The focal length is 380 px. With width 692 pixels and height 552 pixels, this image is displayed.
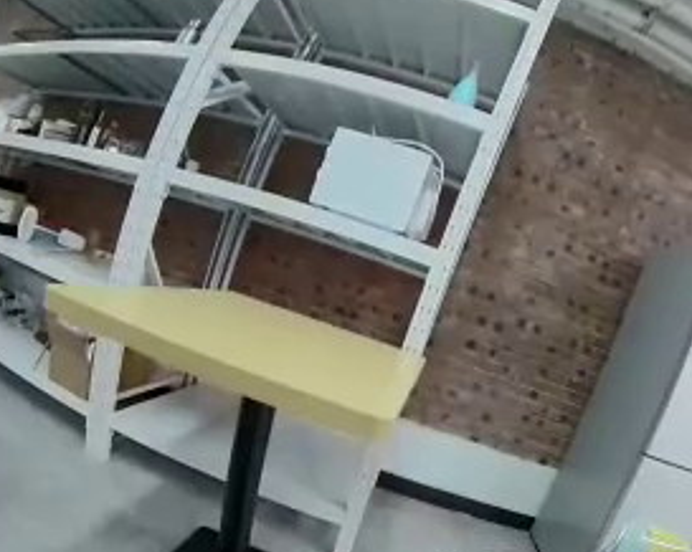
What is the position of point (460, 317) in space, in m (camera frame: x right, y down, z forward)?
(0.488, 0.171, 1.607)

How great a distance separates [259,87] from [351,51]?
581 millimetres

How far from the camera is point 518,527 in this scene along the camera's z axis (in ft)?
4.593

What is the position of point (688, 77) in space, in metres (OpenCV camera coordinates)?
(1.582, -1.141, 1.409)

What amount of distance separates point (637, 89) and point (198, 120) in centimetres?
210.8

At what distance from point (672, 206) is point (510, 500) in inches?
64.72

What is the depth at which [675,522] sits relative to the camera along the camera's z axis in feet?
2.606

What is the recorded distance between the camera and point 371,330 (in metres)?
1.687

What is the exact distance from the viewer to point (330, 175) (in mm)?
1135

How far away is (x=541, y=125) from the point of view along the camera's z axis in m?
1.607

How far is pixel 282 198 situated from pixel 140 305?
1.899 ft

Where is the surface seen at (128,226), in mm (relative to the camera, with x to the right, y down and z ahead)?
(-697, -178, 1247)

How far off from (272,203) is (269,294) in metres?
0.719

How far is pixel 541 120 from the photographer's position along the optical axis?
161.0 centimetres

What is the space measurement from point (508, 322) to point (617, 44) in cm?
154.7

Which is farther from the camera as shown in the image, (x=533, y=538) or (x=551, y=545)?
(x=533, y=538)

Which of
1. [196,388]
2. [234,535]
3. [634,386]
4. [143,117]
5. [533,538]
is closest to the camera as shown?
[234,535]

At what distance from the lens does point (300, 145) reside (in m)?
1.803

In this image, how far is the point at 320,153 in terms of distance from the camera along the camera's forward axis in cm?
178.1

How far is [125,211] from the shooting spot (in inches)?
77.43

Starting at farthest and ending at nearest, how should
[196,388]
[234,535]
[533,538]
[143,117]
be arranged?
1. [143,117]
2. [196,388]
3. [533,538]
4. [234,535]

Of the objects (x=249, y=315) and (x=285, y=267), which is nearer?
(x=249, y=315)

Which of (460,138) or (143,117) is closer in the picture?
(460,138)
